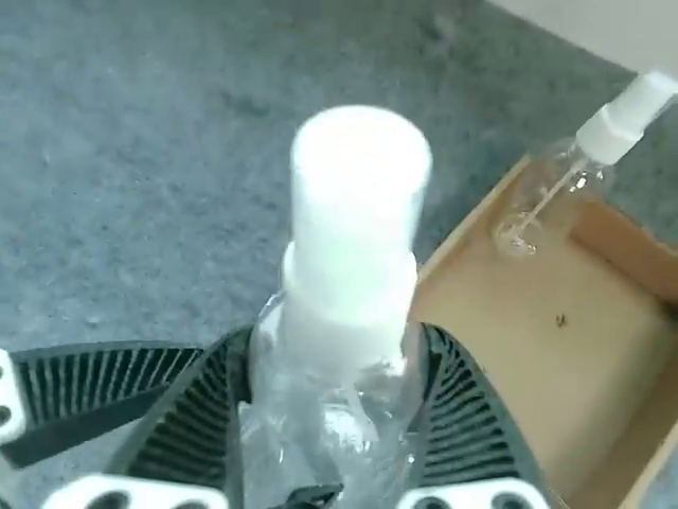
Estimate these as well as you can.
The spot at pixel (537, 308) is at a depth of 304 millimeters.
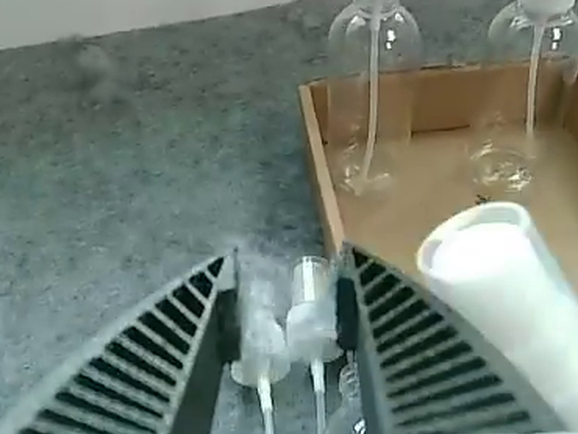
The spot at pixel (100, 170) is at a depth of 373 millimeters.
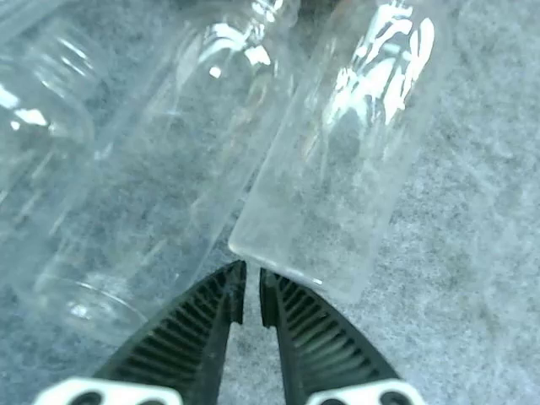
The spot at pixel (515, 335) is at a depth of 147 millimeters.
